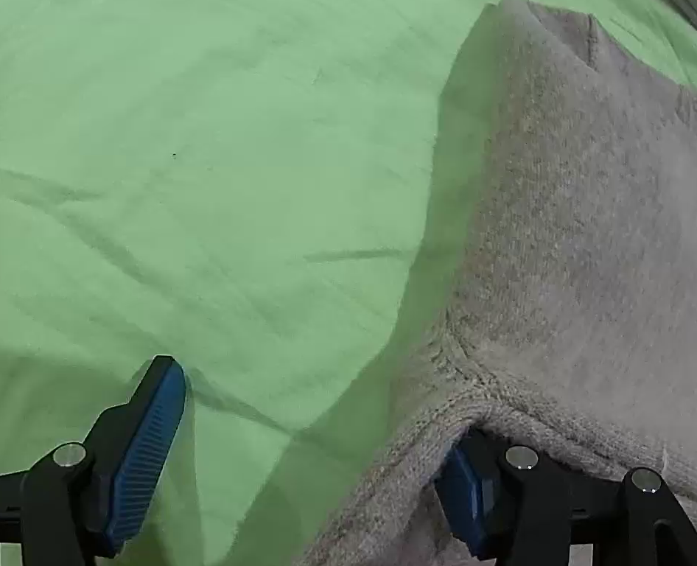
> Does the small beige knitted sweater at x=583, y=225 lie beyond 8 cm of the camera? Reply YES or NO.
YES
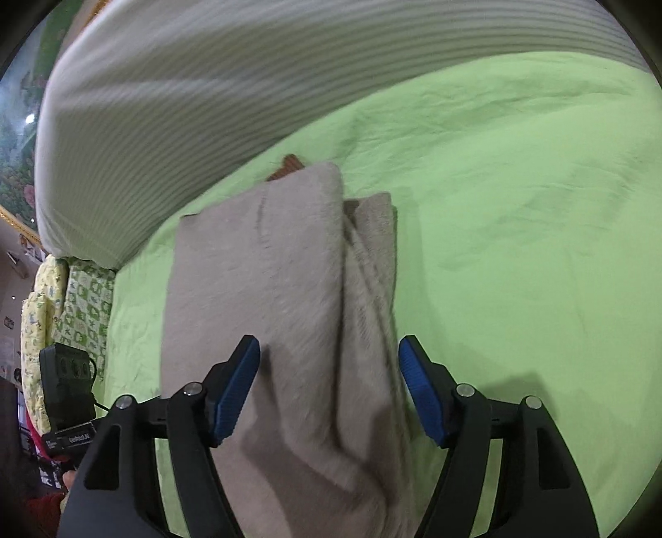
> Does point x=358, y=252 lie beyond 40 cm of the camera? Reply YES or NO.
NO
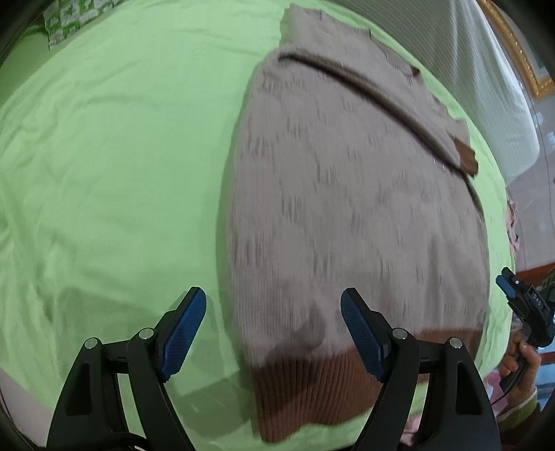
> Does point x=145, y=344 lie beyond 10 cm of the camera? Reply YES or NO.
NO
